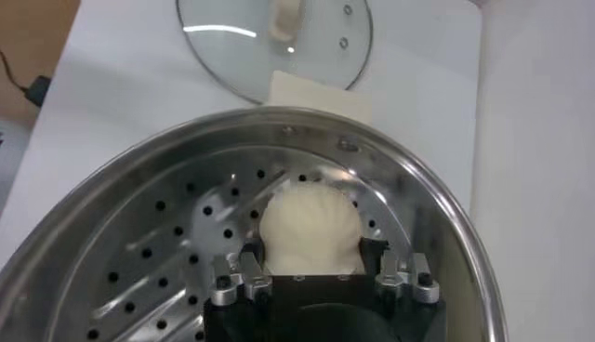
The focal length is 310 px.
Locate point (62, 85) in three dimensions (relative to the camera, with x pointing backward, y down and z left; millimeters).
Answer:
(-351, -105, 275)

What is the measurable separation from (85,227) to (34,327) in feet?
0.20

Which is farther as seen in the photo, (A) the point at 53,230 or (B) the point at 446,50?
(B) the point at 446,50

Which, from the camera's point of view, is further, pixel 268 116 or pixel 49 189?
pixel 49 189

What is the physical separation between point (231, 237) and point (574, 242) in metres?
0.41

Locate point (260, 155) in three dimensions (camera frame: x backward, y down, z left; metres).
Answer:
(-0.255, -0.017, 0.032)

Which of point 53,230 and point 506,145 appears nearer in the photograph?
point 53,230

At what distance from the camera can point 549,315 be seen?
368mm

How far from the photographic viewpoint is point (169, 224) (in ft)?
0.76

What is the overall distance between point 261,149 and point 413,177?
0.12 m

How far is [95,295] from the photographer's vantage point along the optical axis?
0.20 m

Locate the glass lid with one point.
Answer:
[280, 38]

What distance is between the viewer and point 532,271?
400mm

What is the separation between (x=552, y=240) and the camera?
389mm

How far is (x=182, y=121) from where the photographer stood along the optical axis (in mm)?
384

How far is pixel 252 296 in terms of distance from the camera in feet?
0.49

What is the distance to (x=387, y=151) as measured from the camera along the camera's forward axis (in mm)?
209

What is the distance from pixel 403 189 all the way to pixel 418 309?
101 millimetres
